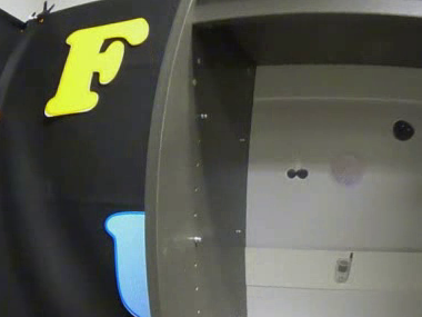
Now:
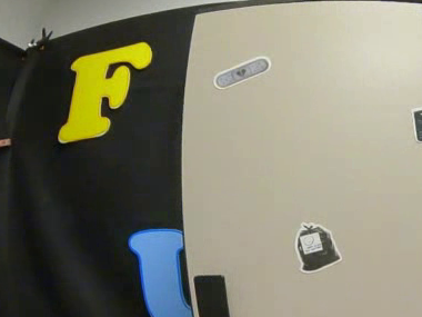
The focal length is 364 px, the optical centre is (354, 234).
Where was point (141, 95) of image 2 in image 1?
[132, 71]
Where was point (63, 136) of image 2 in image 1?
[50, 109]
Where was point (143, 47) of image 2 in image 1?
[141, 23]
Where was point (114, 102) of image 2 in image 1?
[105, 78]
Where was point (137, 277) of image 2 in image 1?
[111, 260]
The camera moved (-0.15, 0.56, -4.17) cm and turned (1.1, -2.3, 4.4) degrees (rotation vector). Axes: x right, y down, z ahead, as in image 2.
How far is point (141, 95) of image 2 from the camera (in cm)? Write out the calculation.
Match in image 1: (132, 71)
Lens distortion: too large to triangulate
Depth ≈ 73.9 cm
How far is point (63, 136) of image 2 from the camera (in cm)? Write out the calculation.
Match in image 1: (50, 109)
Lens distortion: too large to triangulate
Depth ≈ 69.7 cm
